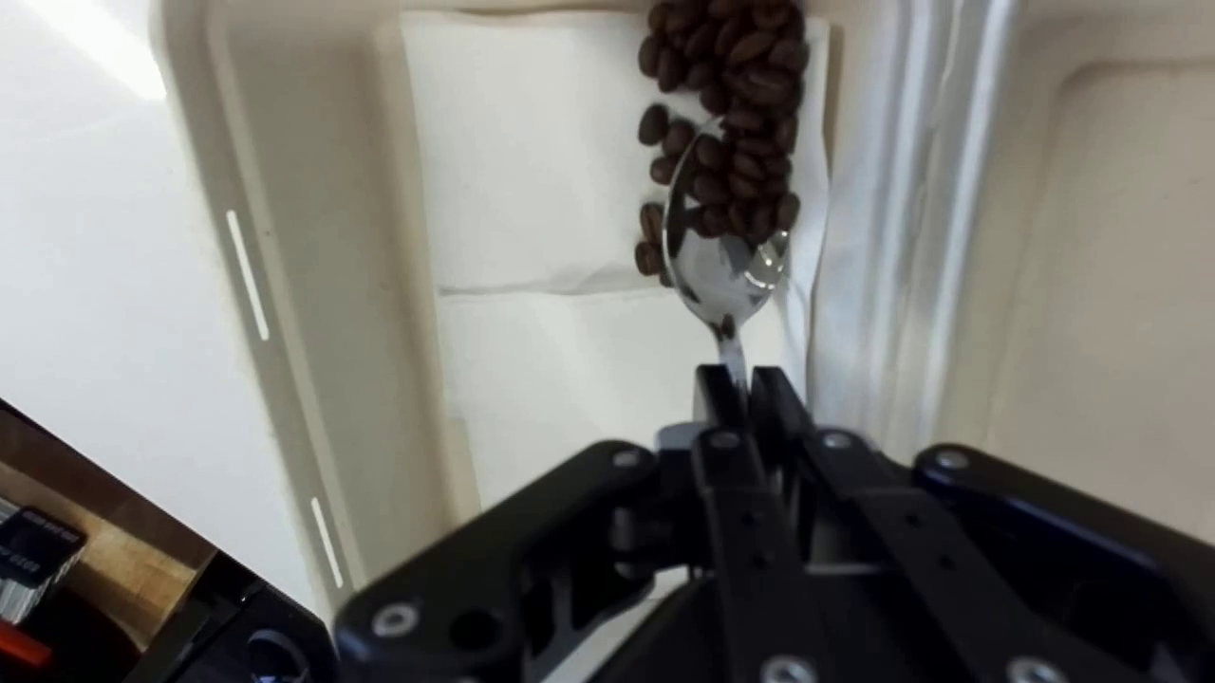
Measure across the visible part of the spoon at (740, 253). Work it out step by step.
Real span: about 3.3 cm
Opposite edges: (676, 292), (781, 230)
Apparent span = sqrt((781 - 676)^2 + (292 - 230)^2) = 122 px
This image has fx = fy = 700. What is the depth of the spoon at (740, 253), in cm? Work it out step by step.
Distance = focal length * real span / apparent span = 700 * 3.3 / 122 = 18.9 cm
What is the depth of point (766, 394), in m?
0.15
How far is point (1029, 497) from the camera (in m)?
0.11
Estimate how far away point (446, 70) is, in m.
0.18
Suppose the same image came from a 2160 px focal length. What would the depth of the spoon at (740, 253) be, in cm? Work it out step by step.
Distance = focal length * real span / apparent span = 2160 * 3.3 / 122 = 58.4 cm
